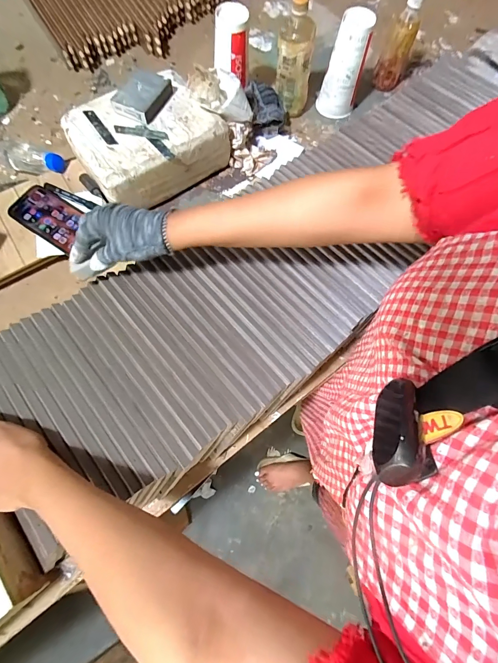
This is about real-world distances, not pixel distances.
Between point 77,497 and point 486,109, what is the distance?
45.6 cm

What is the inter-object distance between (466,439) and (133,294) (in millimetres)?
438

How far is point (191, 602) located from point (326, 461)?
0.184m

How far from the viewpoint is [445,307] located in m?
0.199

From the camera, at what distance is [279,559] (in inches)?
48.12

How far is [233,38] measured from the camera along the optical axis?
1.998 feet

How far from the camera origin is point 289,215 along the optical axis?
34.9 centimetres

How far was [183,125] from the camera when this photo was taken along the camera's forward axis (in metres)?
0.596

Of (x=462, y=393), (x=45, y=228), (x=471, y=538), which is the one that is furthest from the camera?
(x=45, y=228)

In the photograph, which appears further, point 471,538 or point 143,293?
point 143,293

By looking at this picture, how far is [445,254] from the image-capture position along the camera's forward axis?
21.8 cm

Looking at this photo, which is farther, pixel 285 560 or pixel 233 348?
pixel 285 560

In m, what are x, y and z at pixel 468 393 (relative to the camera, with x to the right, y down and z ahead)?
(0.117, 0.033, 0.168)

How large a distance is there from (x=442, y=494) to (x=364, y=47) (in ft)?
2.679

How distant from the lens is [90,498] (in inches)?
11.75

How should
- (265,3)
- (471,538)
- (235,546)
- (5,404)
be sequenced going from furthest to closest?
(235,546) → (265,3) → (5,404) → (471,538)

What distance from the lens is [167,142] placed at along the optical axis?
58.0 cm

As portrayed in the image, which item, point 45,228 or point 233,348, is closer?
point 233,348

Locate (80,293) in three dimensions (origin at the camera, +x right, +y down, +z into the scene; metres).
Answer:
(-0.251, -0.057, 0.474)

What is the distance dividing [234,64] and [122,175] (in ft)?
1.150

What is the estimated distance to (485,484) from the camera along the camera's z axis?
127 millimetres

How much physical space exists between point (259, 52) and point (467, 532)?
108.2 centimetres

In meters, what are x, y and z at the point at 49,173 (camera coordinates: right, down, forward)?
(-0.394, -0.313, 0.627)
